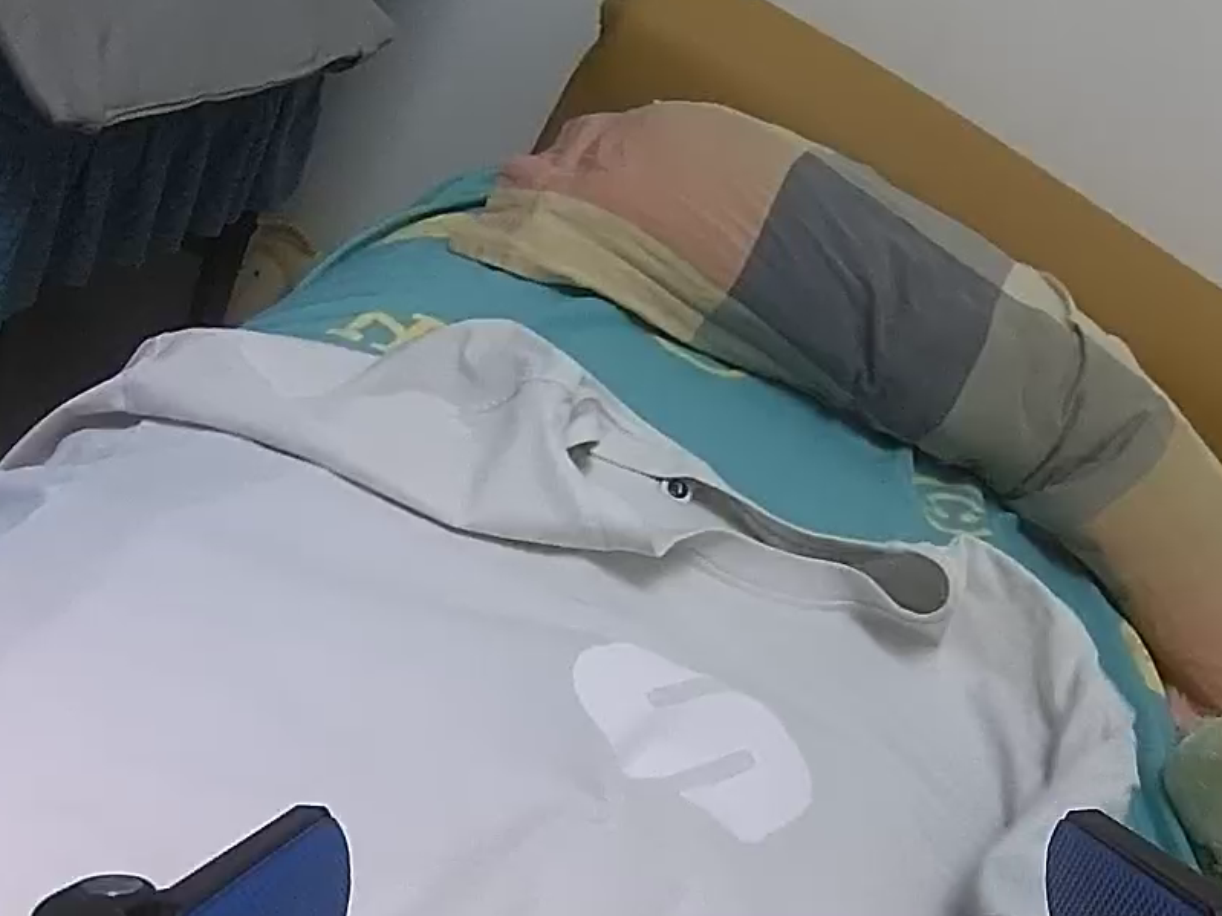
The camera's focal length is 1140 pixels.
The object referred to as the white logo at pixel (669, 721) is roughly 10.0 cm long.
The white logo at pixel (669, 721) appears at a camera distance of 41.0 cm.
